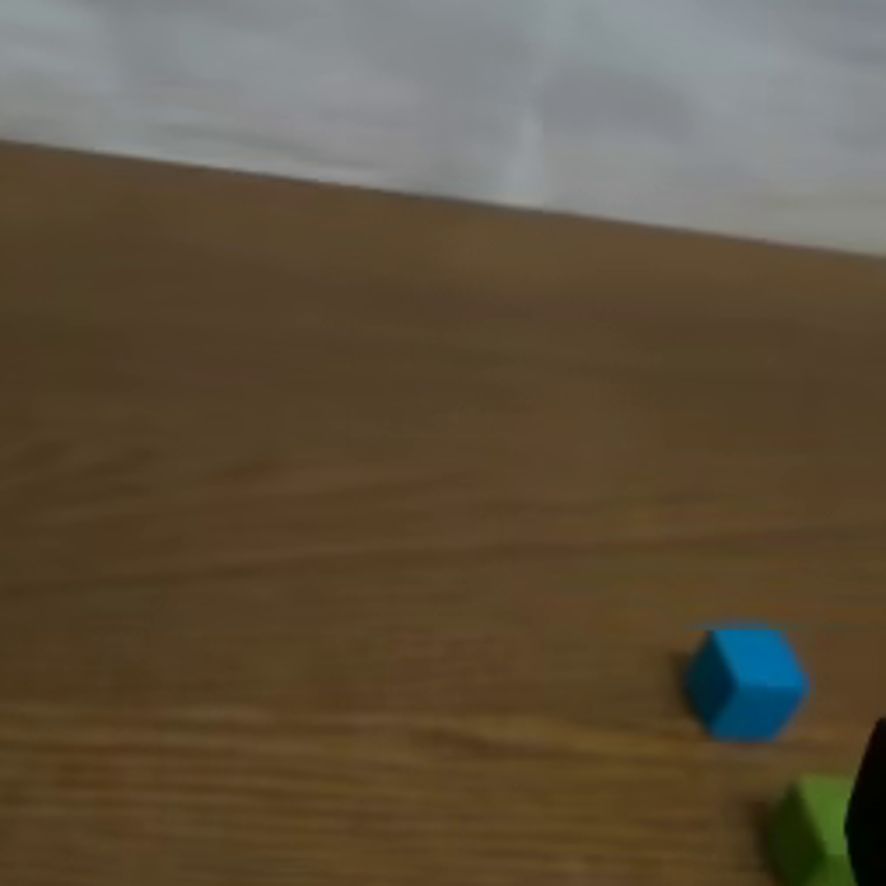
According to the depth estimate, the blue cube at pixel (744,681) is fifteen inches from the camera.
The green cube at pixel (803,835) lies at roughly thirteen inches from the camera.
